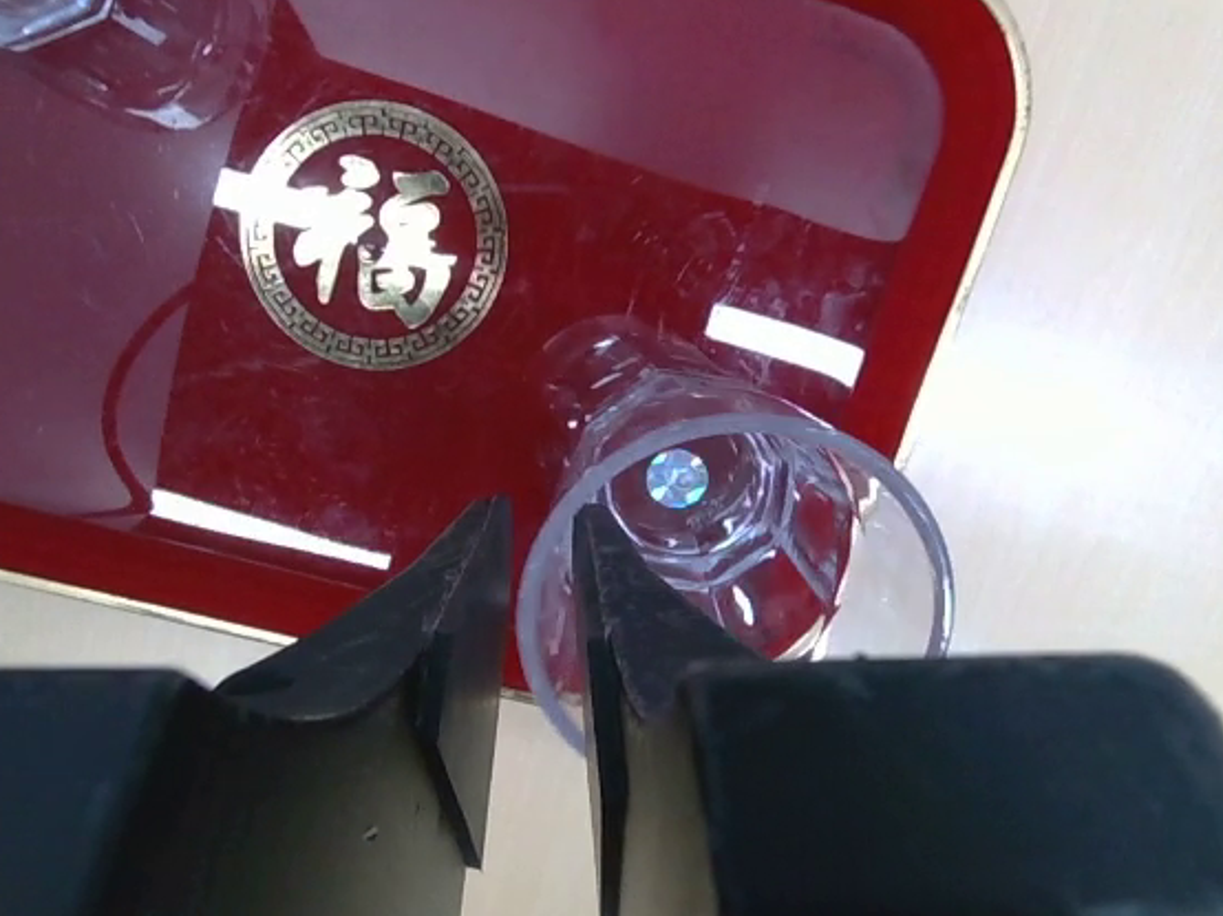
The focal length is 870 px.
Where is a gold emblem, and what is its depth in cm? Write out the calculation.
Pixel: (374, 215)
Edge pixels: (313, 113), (434, 356)
Size in pixels = √((434 - 313)² + (356 - 113)²) = 271 px
True size ≈ 5.5 cm
Distance from the camera = focal length × true size / size in pixels = 870 × 5.5 / 271 = 17.7 cm
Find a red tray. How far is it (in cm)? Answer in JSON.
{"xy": [722, 115], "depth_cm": 18.2}
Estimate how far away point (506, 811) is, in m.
0.213
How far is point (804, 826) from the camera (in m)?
0.031
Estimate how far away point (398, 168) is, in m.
0.179
